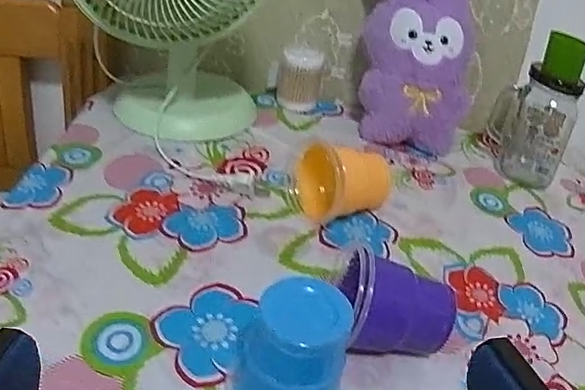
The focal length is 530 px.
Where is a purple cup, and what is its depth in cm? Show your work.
Pixel: (397, 303)
Edge pixels: (374, 353), (411, 269)
Apparent span = √((411 - 374)² + (353 - 269)²) = 92 px
Real span ≈ 6.2 cm
Distance = focal length × real span / apparent span = 530 × 6.2 / 92 = 35.7 cm
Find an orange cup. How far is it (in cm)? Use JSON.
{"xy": [342, 179], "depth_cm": 44.6}
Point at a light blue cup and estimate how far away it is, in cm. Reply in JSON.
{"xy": [295, 354], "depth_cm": 27.0}
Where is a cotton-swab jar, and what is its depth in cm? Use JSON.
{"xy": [299, 78], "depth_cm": 66.8}
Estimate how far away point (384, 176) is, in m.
0.487
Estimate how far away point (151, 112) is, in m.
0.596
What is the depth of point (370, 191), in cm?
47.8
